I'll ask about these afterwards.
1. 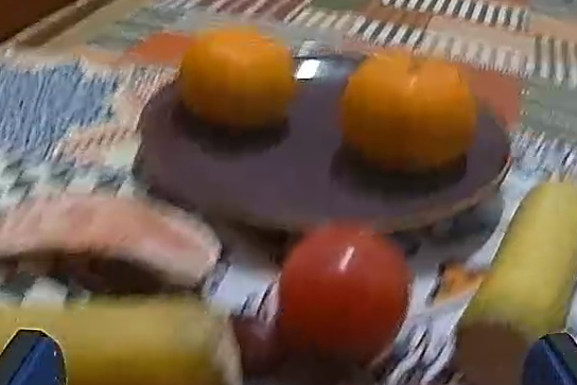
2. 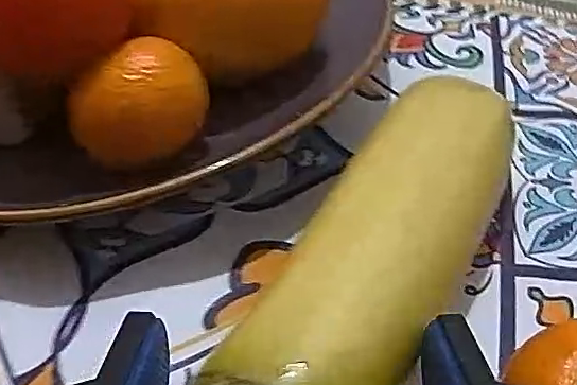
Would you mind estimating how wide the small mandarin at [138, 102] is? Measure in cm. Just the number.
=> 3.7
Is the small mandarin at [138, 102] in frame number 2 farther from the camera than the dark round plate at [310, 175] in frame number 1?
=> no
